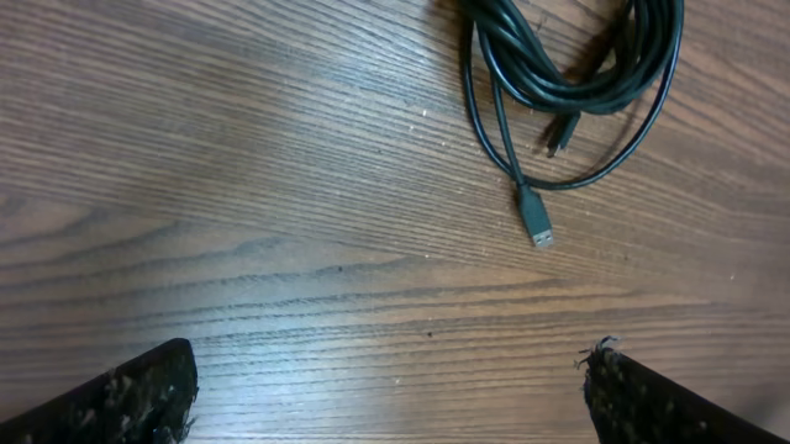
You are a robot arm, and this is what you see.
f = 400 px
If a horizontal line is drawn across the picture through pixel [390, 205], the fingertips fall below it.
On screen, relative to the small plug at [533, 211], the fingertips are lower.
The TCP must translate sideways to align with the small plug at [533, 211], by 0.08 m to the right.
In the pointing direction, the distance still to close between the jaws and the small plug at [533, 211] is 0.14 m.
